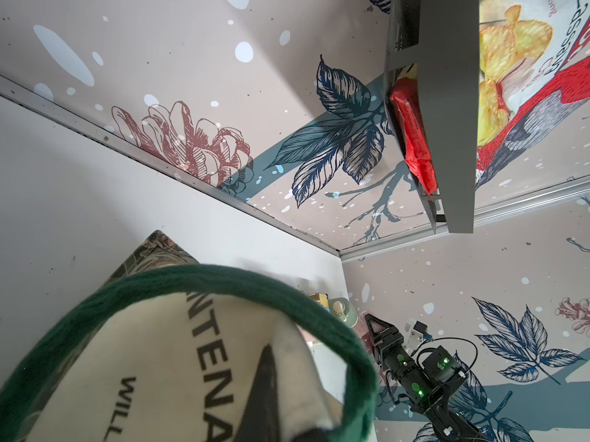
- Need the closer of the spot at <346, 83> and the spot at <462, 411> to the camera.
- Should be the spot at <346, 83>.
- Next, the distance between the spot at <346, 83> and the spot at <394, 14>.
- Close to 5.8 inches.
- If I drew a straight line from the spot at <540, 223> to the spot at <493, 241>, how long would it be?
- Around 4.5 inches, point to point.
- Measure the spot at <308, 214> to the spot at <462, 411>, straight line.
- Just about 26.0 inches.
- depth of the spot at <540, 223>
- 29.4 inches.
